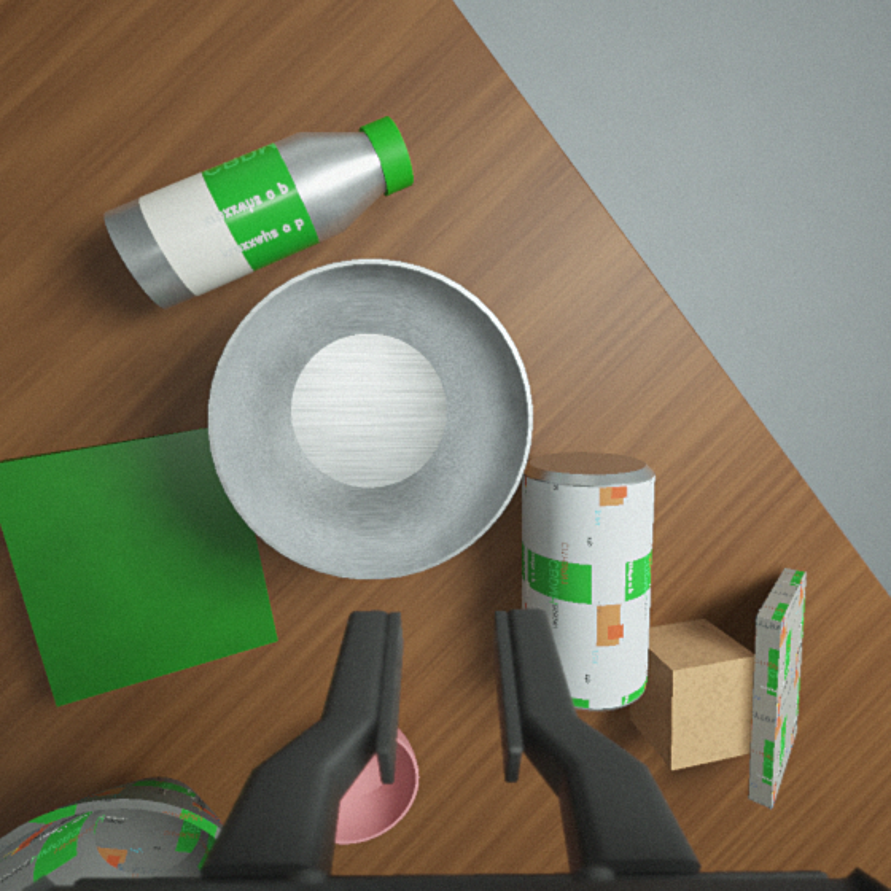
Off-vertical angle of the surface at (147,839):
90°
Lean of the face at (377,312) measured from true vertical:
40°
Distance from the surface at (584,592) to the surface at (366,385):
6 inches
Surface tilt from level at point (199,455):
9°
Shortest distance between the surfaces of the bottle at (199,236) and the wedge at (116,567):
2 inches
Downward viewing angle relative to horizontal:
76°
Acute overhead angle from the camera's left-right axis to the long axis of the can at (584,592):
88°
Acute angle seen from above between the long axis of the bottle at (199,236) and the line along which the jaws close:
24°
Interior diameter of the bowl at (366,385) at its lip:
5 inches
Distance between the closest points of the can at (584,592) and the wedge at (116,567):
5 inches
